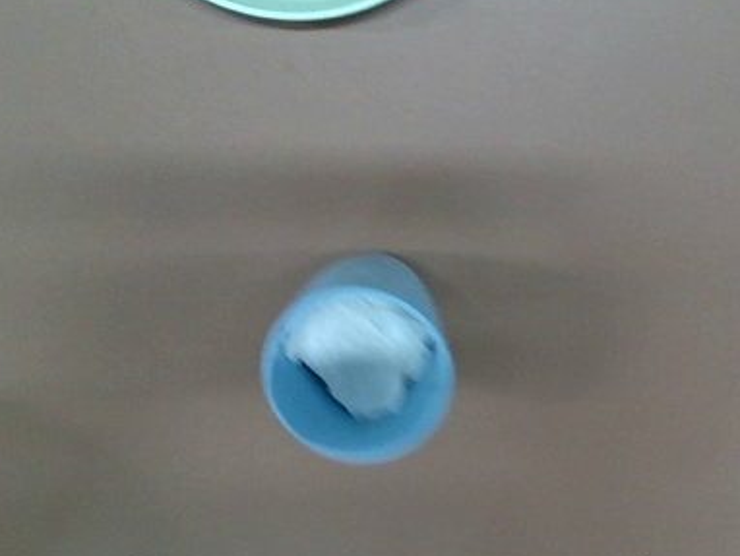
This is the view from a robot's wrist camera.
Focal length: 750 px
The depth at the spot at (210,400) is 44 centimeters.
The distance from the camera to the spot at (491,303) is 42 centimeters.
Straight-line distance, the spot at (210,400) to the paper-stuffed cup located at (359,361): 13 centimeters.
The estimated depth of the paper-stuffed cup located at (359,361) from the camera is 36 centimeters.
The z-distance from the camera to the spot at (217,155) is 40 centimeters.
Relative to the camera, the spot at (111,291) sits at a depth of 43 centimeters.
